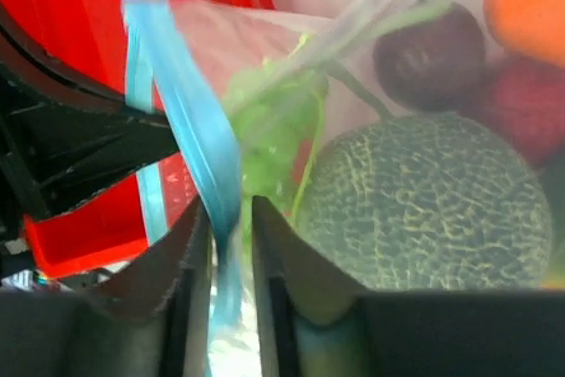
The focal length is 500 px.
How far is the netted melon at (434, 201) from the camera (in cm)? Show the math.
Real size ≈ 9.5 cm
Opposite edges: (302, 201), (546, 201)
Size in the image = 546 - 302 = 244 px
Distance = focal length · real size / size in the image = 500 · 9.5 / 244 = 19.5 cm
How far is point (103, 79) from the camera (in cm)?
48.8
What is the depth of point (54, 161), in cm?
22.5
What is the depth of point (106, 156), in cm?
24.0
